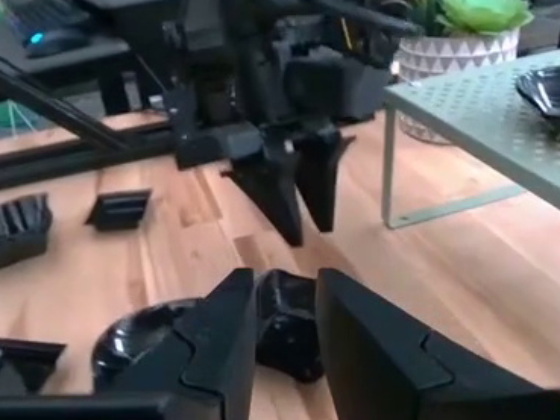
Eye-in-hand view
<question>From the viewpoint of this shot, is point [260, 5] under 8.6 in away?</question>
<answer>no</answer>
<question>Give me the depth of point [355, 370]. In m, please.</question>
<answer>0.080</answer>
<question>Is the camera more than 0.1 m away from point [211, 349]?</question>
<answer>no</answer>
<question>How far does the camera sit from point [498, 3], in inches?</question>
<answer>21.2</answer>
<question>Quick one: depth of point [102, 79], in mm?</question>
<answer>979</answer>
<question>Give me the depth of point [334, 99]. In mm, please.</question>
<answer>330</answer>
